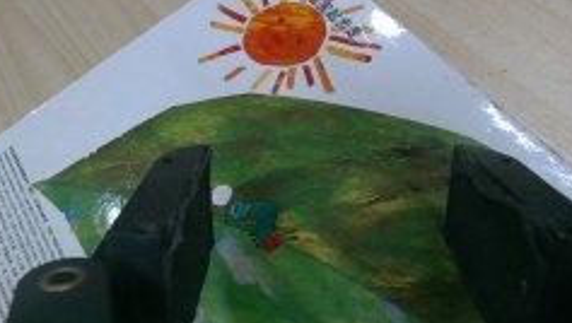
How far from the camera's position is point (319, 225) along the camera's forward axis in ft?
0.389

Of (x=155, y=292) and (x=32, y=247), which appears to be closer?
(x=155, y=292)

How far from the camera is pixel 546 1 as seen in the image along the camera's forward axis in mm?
144

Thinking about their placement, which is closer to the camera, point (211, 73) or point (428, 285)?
point (428, 285)

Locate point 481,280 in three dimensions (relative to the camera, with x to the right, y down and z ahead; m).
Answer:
(0.031, 0.019, 0.084)

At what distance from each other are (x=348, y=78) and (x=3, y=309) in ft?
0.360

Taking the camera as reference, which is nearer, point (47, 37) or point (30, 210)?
point (30, 210)

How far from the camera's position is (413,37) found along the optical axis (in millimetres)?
144

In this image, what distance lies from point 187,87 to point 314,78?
0.037 meters

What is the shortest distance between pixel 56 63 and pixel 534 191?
149 mm

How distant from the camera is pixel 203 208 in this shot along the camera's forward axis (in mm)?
91

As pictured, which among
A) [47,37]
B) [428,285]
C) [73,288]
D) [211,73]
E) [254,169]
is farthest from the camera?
[47,37]

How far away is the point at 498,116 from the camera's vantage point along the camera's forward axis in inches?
5.11

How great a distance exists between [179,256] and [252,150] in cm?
6.1

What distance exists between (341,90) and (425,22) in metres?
0.034

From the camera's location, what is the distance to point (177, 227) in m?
0.074

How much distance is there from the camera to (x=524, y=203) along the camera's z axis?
0.075 m

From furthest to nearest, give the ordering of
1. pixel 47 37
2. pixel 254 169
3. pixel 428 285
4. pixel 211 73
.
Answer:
pixel 47 37, pixel 211 73, pixel 254 169, pixel 428 285

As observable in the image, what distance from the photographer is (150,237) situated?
69 millimetres

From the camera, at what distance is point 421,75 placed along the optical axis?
0.451 ft

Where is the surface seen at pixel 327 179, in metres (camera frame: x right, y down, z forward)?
(0.010, 0.004, 0.124)

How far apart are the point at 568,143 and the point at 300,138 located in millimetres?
65

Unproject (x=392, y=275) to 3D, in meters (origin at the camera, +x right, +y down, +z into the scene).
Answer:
(0.022, 0.024, 0.111)
